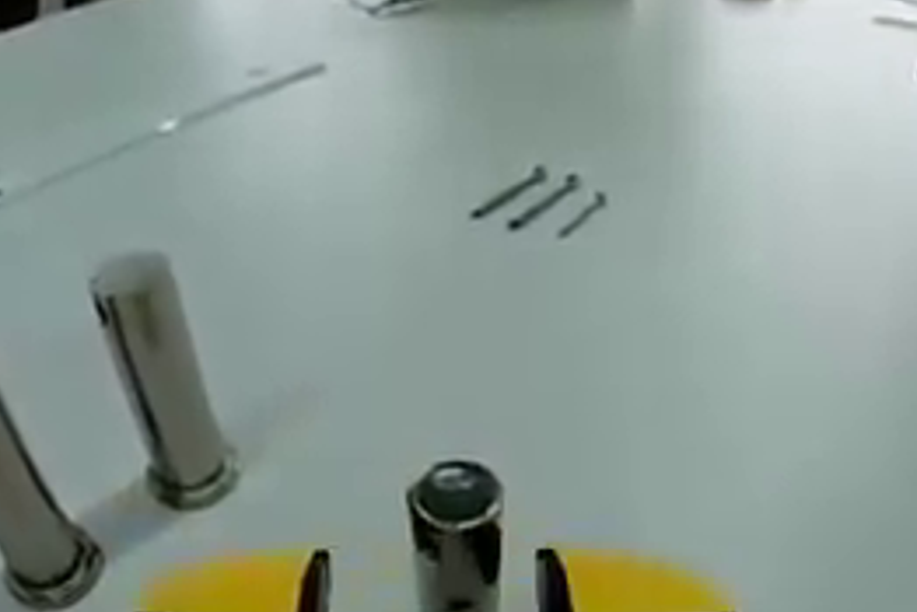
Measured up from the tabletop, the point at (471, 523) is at 0.064 m.
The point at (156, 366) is 0.045 m above the tabletop.
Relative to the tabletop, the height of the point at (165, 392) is 0.037 m.
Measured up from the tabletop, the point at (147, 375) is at 0.044 m.
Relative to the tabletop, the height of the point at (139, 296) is 0.064 m.
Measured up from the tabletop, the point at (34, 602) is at 0.000 m.
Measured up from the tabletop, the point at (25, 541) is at 0.021 m.
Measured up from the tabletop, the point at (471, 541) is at 0.060 m.
